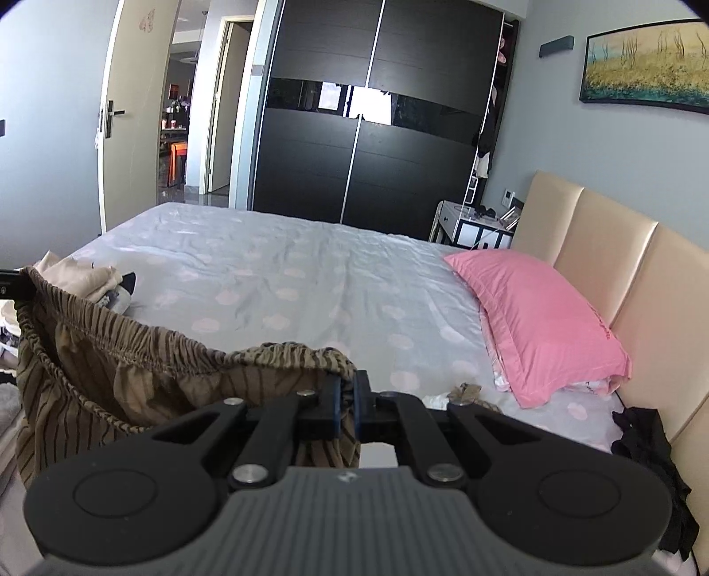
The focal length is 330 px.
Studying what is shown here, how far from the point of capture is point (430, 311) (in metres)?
0.997

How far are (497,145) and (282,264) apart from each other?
194.8 cm

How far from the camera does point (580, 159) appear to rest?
1184 millimetres

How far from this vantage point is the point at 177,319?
73.6cm

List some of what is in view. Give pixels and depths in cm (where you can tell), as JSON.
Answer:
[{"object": "dark garment", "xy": [643, 438]}, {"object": "pink pillow", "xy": [545, 319], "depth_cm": 81.8}, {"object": "beige headboard", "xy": [621, 266], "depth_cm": 82.7}]

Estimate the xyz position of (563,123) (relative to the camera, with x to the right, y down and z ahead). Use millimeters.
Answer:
(1138, -938, 1318)

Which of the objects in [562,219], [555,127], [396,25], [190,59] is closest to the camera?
[562,219]

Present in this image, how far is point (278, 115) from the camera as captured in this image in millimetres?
2091

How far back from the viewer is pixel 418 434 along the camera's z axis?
71mm

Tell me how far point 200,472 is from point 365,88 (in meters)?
2.511

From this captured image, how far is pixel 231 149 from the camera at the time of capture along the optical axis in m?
3.526

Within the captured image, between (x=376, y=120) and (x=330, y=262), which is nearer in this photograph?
(x=330, y=262)

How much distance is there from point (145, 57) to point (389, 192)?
6.874ft

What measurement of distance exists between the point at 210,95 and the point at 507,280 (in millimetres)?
3314

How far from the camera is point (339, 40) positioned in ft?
6.072

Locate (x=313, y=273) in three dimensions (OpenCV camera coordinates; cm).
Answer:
(-12.2, -8.2, 107.2)

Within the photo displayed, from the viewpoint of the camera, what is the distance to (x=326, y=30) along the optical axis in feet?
5.933

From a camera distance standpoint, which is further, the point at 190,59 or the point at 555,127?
the point at 190,59
